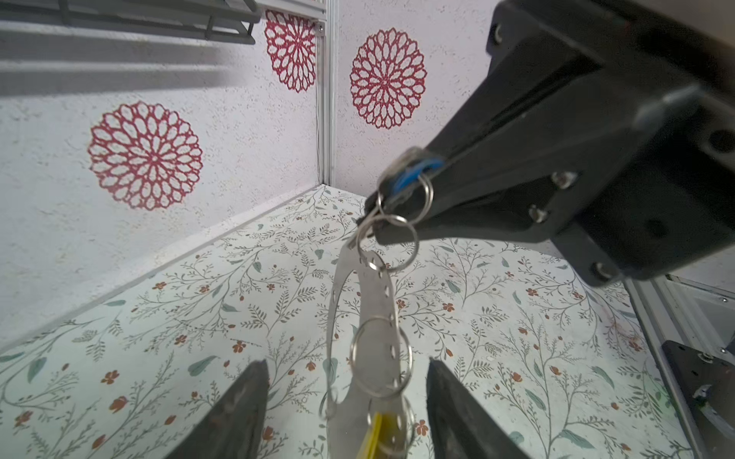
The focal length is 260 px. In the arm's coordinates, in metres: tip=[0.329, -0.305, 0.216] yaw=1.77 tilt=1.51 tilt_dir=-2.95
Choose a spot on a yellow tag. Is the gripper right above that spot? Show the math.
Yellow tag: at (371, 433)
Spot straight below the gripper: below the picture
Offset right in the picture ≈ 0.010 m
Offset up in the picture ≈ -0.011 m (measured in the arm's xy plane; from this camera angle, the point appears above the landing spot)
Picture right, in the arm's axes = (cos(yaw), sin(yaw)) = (cos(1.77), sin(1.77)) = (-0.198, 0.980)
Picture up, in the arm's axes = (-sin(yaw), cos(yaw)) = (-0.980, -0.198)
Move = offset right × picture right + offset up × picture up = 0.010 × (-0.198, 0.980) + (-0.011) × (-0.980, -0.198) = (0.009, 0.012) m
New position = tip + move = (0.329, -0.305) + (0.009, 0.012) = (0.338, -0.293) m
Length of the move = √(0.009² + 0.012²) = 0.015 m
Lined up (within 0.02 m)? 0.015 < 0.02, so yes
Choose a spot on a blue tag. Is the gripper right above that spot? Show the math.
Blue tag: at (414, 175)
Spot straight below the gripper: below the picture
Offset right in the picture ≈ 0.022 m
Offset up in the picture ≈ 0.029 m
Picture right, in the arm's axes = (cos(yaw), sin(yaw)) = (cos(1.77), sin(1.77)) = (-0.198, 0.980)
Picture up, in the arm's axes = (-sin(yaw), cos(yaw)) = (-0.980, -0.198)
Move = offset right × picture right + offset up × picture up = 0.022 × (-0.198, 0.980) + 0.029 × (-0.980, -0.198) = (-0.033, 0.016) m
New position = tip + move = (0.329, -0.305) + (-0.033, 0.016) = (0.296, -0.289) m
Length of the move = √((-0.033)² + 0.016²) = 0.037 m
Lined up (within 0.02 m)? 0.037 ≥ 0.02, so no
